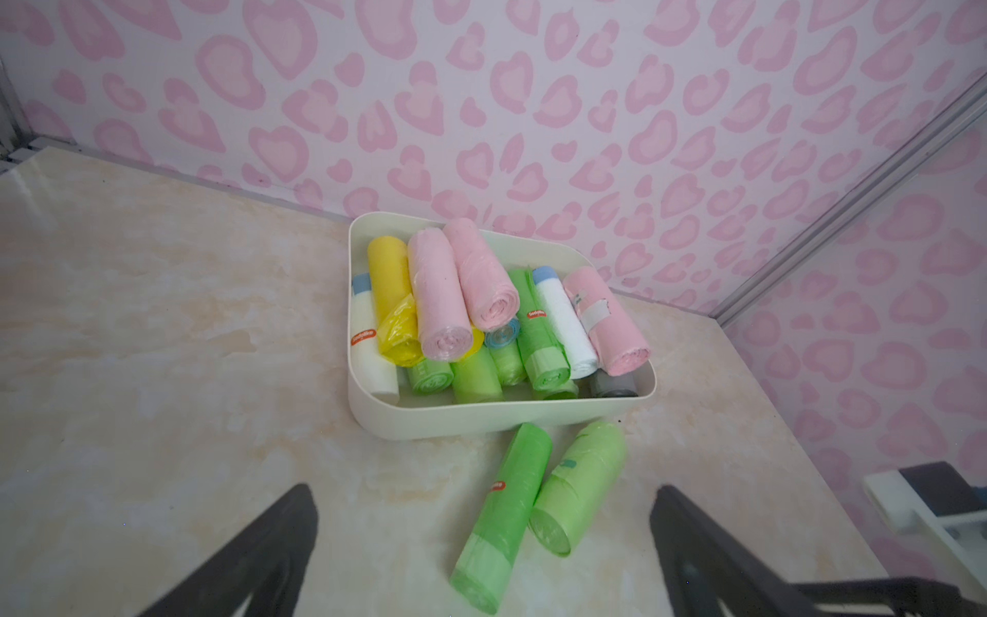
Query: How wide does the pink trash-bag roll at column 618, row 341 measure (metres)? A rough figure will do.
Result: ~0.05m.
Query: Between the white roll at column 581, row 354 and the stray green roll at column 481, row 575, what's closest to the camera?
Result: The stray green roll.
Query: Tell me the width of the pale green roll at column 581, row 481 in the real world. Report lengths in metres. A rough figure will do.
Result: ~0.05m.
Query: Determine the length of the pink trash-bag roll at column 618, row 341. Report lengths in metres. A rough figure will do.
Result: ~0.13m.
Query: What is the depth value of the pink trash-bag roll at column 618, row 341 (metres)? A rough figure will do.
Result: ~0.38m.
